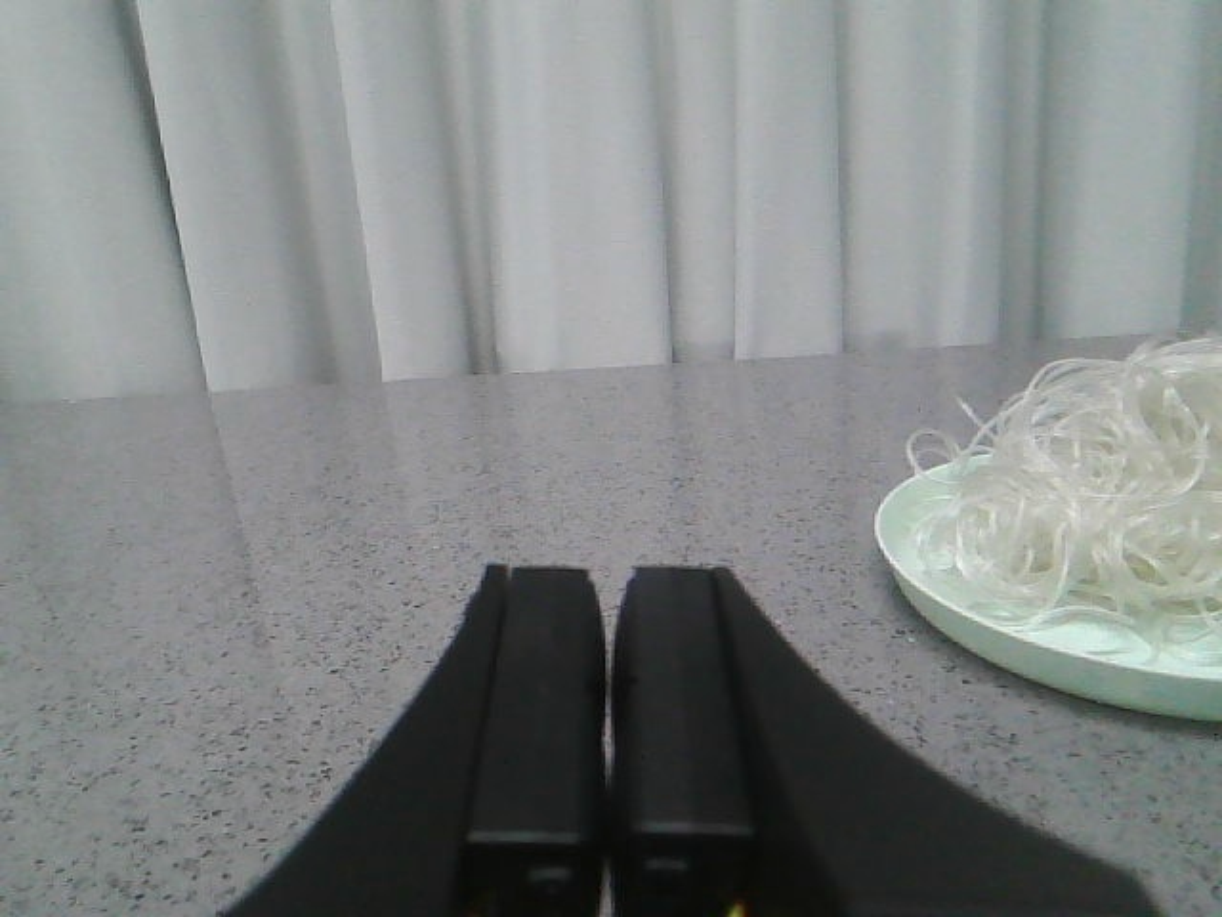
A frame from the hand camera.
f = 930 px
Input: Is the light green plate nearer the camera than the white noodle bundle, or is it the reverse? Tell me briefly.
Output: The light green plate, I think.
